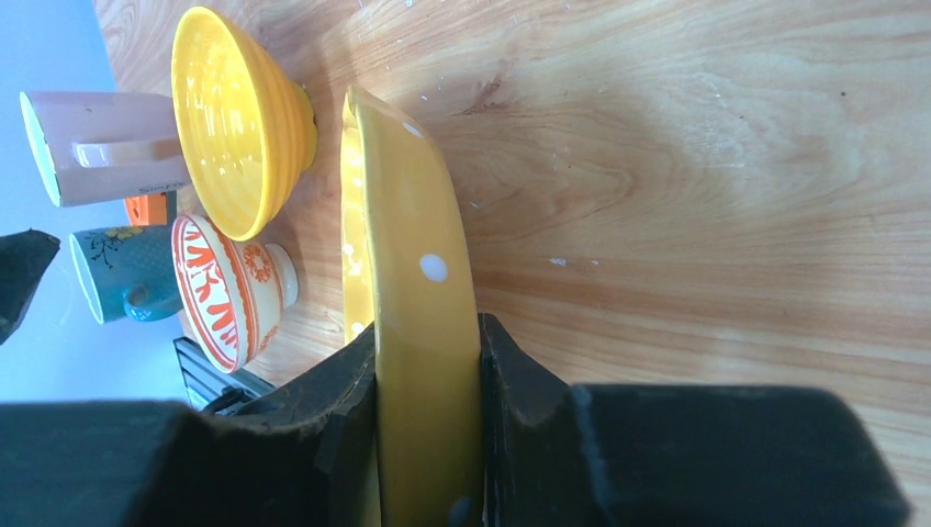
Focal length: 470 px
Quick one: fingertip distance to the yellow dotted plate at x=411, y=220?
Something like 5.1 cm.
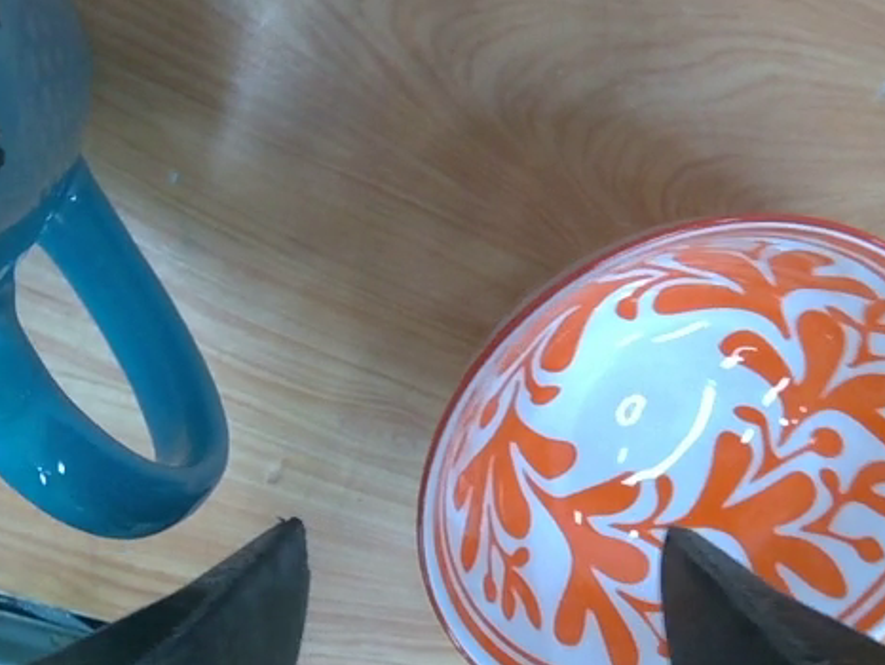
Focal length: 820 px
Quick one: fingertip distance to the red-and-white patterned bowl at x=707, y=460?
Something like 8.0 cm.
